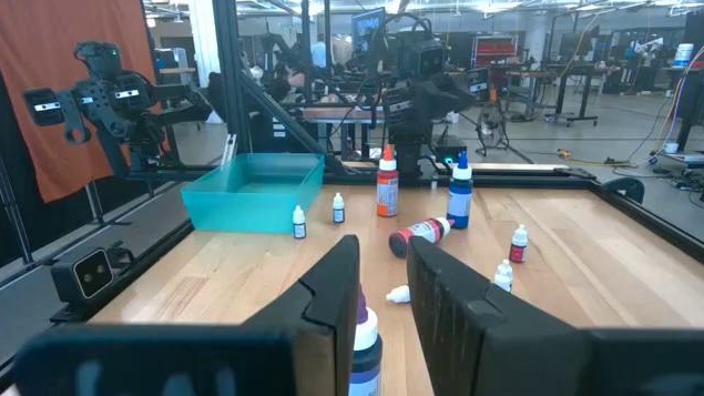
Q: Seen from the camera, which is farther off, the surface at column 244, row 70 or the surface at column 603, row 108?
a. the surface at column 244, row 70 b. the surface at column 603, row 108
A: b.
Q: Give me the range from the camera to the surface at column 161, row 173.
a. 3593mm b. 811mm c. 1707mm d. 386mm
A: b.
Q: Any idea how far the surface at column 562, row 223 is from the surface at column 603, row 108?
a. 4624mm b. 7578mm c. 12420mm d. 2821mm
A: a.
Q: Taking 1000mm as the threshold, is the surface at column 548, row 243 beyond it from the camera?
a. No b. Yes
A: a.
Q: Is the surface at column 606, row 199 located more distant from the camera compared to the surface at column 562, row 223?
a. No b. Yes
A: b.
Q: Let me know the depth of the surface at column 320, row 110.
a. 1820mm b. 837mm
A: a.
Q: Judging from the image, how far is the surface at column 244, row 70 from the surface at column 548, row 243?
a. 634mm b. 1299mm
A: a.
Q: What's the 3D distance the surface at column 161, row 173 to the surface at column 606, row 199?
a. 465mm b. 920mm c. 1823mm d. 3609mm
A: b.
